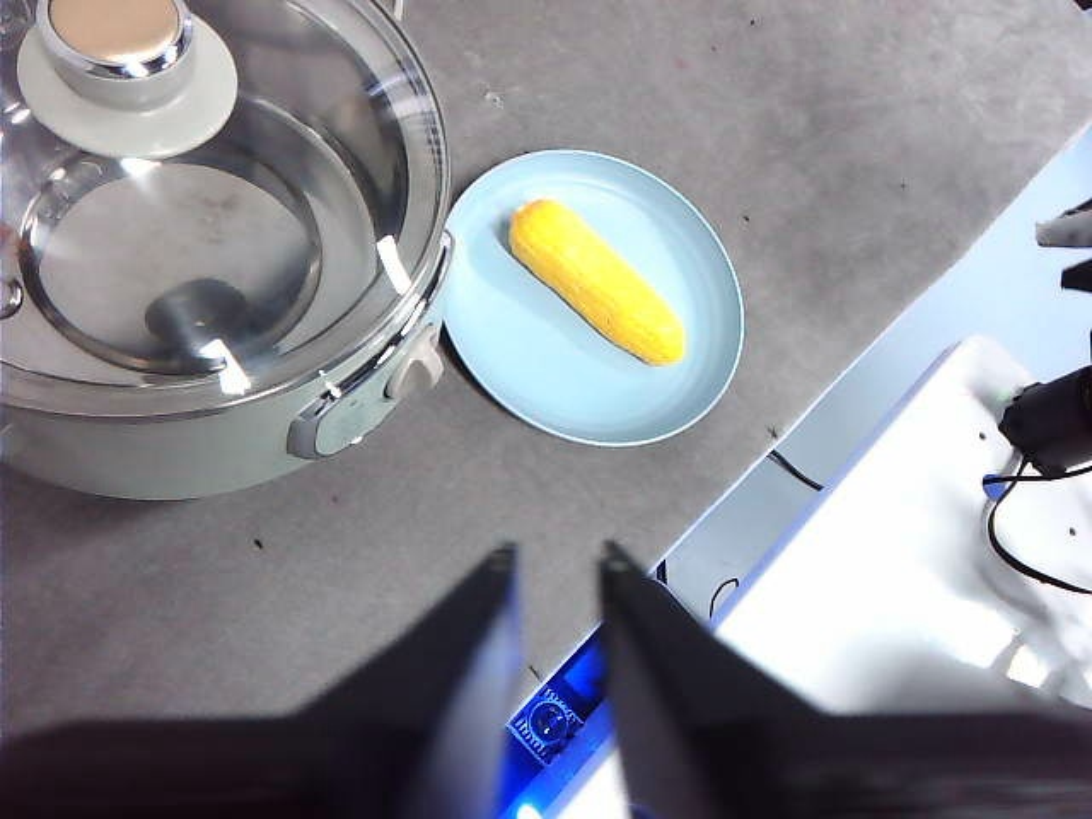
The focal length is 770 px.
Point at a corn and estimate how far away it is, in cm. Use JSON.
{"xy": [551, 239], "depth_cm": 45.7}
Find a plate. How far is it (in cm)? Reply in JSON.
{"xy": [529, 348], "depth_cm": 47.0}
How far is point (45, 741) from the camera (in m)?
0.055
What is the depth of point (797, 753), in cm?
5.4
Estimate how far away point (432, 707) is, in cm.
7.9
